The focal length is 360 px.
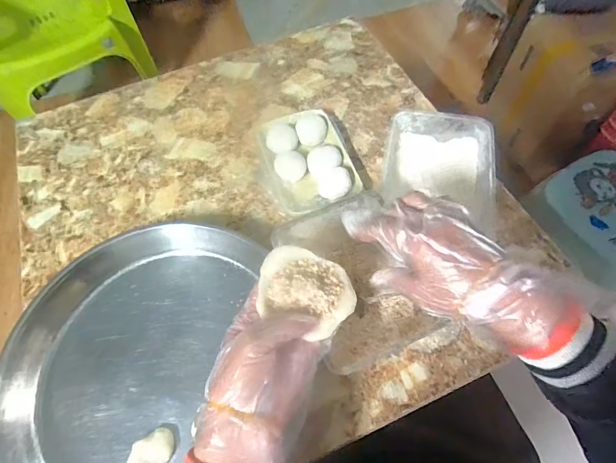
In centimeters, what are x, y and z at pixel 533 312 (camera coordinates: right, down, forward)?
(15.2, 5.5, 24.4)

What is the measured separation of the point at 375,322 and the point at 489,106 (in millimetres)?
1086

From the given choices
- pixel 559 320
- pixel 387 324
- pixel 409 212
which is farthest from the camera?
pixel 387 324

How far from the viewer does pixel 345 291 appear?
31.6cm

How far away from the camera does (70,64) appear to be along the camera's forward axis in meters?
1.169

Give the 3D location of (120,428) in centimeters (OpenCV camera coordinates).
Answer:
(-21.4, 22.4, 41.1)

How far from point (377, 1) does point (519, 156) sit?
1.246m

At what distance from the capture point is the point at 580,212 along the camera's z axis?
0.751m

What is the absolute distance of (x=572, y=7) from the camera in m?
0.892

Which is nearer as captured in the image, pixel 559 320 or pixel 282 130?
pixel 559 320

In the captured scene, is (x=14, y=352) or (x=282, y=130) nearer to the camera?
(x=14, y=352)

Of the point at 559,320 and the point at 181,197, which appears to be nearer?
the point at 559,320

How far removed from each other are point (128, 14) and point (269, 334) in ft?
4.107

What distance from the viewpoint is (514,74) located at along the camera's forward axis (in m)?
1.073

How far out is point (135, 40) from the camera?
1.166 m

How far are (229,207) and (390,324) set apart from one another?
0.292 metres

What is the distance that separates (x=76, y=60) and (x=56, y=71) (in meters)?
0.075

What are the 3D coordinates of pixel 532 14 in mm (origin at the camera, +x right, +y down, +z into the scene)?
(607, -588, 978)

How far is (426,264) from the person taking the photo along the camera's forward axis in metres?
0.278

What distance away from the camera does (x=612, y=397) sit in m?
0.259

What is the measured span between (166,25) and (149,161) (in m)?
1.366

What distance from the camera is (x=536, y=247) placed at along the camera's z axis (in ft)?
1.616

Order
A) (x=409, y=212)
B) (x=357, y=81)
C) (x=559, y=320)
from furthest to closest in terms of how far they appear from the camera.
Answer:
(x=357, y=81), (x=409, y=212), (x=559, y=320)
